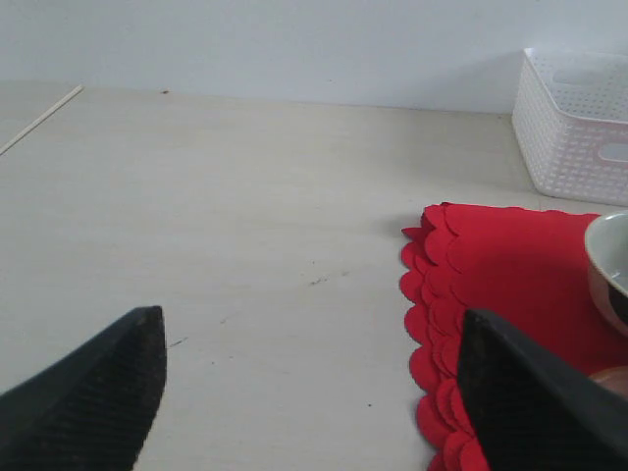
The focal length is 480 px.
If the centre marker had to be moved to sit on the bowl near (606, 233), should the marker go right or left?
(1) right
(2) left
1
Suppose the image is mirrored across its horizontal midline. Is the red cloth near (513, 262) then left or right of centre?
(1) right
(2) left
1
